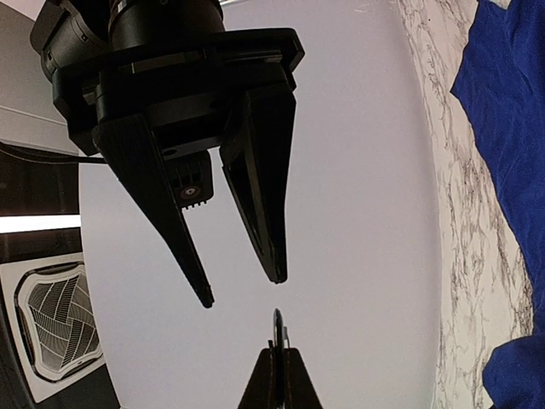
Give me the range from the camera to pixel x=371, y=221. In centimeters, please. 57.3cm
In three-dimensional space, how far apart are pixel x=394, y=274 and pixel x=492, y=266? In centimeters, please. 26.7cm
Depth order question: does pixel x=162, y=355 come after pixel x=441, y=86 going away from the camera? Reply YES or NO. YES
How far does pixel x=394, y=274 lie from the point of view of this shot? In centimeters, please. 56.3cm
